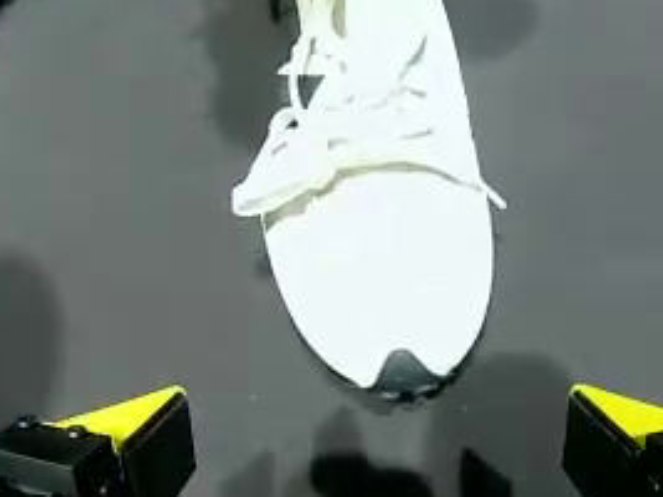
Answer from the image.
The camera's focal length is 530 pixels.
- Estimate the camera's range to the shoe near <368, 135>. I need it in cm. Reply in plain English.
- It's 21.5 cm away.
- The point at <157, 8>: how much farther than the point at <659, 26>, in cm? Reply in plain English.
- It's 7.1 cm deeper.
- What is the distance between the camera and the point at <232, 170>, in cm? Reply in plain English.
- Its depth is about 29.6 cm.
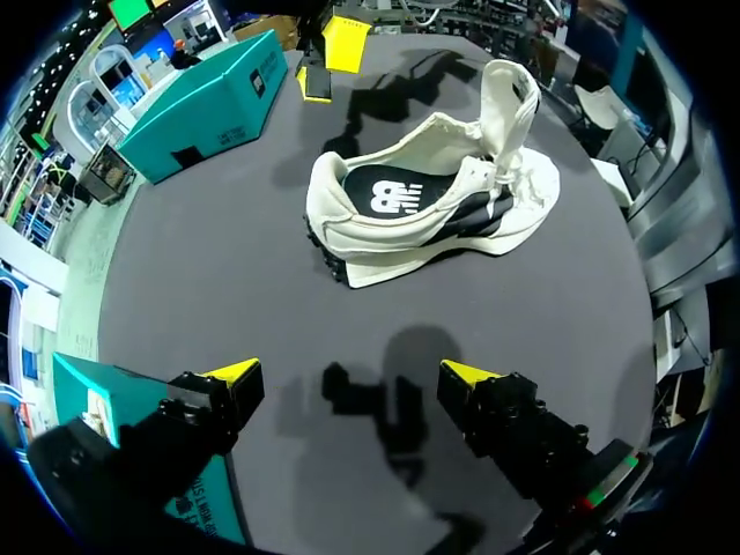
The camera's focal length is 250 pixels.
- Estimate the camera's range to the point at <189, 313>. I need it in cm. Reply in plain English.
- It's 25.2 cm away.
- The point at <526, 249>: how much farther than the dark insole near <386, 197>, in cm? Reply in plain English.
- It's 4.1 cm deeper.
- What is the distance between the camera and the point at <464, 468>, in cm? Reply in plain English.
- Its depth is about 16.3 cm.
